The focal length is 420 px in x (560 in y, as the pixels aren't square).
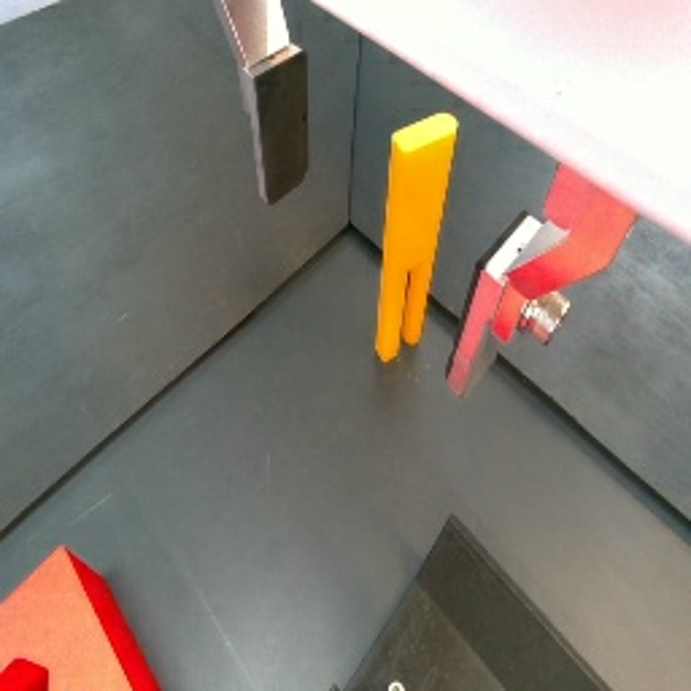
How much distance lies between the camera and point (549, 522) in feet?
0.946

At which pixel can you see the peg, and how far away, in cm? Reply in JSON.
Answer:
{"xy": [414, 241], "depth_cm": 27.6}

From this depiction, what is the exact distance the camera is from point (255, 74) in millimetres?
107

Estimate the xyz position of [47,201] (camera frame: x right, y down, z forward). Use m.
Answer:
(-0.199, -0.076, 0.287)

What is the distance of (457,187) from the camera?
1.181 ft

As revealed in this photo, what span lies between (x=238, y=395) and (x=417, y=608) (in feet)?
0.576

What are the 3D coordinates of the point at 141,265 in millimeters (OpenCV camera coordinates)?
(-148, -47, 319)

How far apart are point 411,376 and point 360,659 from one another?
16.0cm

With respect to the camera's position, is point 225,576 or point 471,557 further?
point 225,576

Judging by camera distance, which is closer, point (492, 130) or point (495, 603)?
point (495, 603)

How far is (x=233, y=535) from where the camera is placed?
11.28 inches

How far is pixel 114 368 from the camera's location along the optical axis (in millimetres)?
312

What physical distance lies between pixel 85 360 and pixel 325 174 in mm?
234

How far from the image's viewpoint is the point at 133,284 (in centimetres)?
31.6

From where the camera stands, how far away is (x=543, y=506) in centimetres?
29.4

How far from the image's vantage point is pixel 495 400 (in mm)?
333

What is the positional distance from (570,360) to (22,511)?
0.398 m

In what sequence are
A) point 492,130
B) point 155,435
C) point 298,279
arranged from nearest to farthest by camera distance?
point 155,435 < point 492,130 < point 298,279
